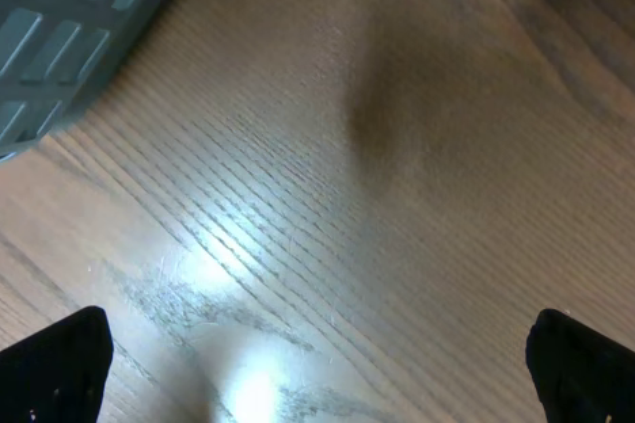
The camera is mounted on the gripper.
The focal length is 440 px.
In the wrist camera view, aligning the jaws with the grey basket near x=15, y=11 takes a move of 0.087m to the left and 0.060m up.
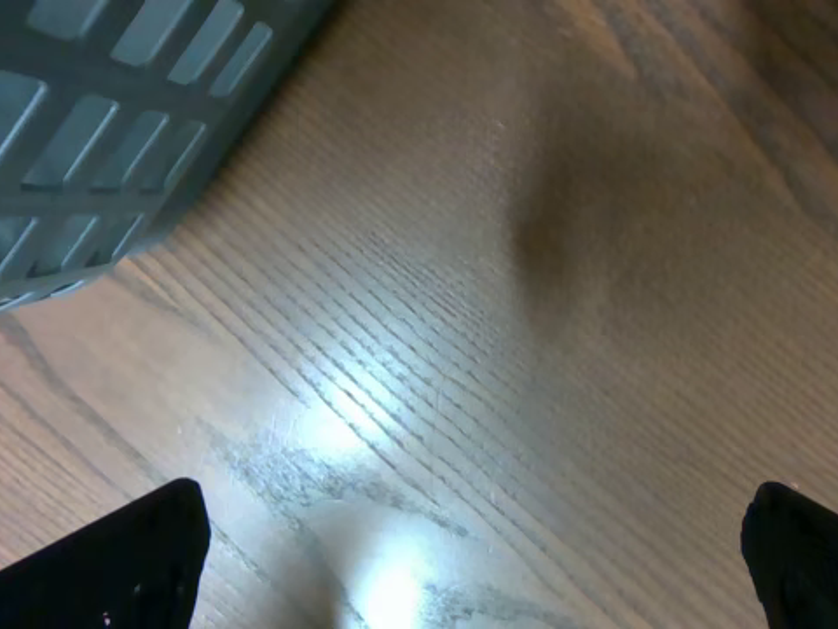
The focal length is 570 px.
In the wrist camera view, aligning the jaws with the grey basket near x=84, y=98 takes a move of 0.086m to the left and 0.061m up.
